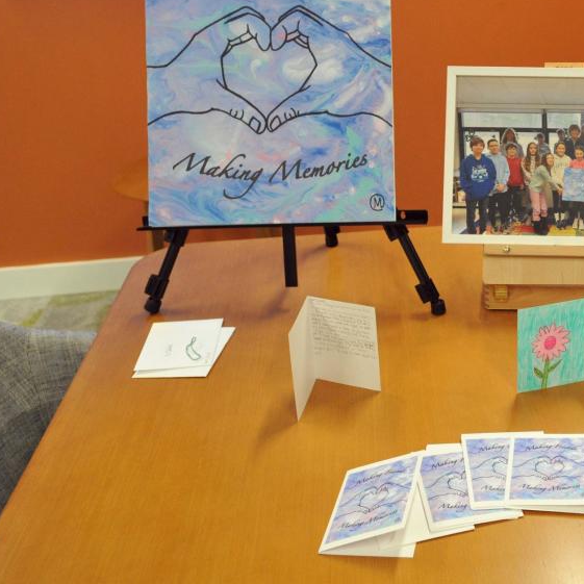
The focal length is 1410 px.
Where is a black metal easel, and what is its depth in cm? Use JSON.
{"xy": [290, 253], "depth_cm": 229.4}
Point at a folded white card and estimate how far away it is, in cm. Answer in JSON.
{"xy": [333, 347], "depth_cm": 205.5}
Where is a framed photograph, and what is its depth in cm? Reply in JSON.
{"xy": [580, 157], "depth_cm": 218.5}
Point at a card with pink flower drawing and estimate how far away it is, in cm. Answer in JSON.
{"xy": [578, 349], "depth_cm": 204.1}
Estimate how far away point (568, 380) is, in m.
2.055
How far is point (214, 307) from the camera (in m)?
2.295
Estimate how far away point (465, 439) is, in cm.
193.9
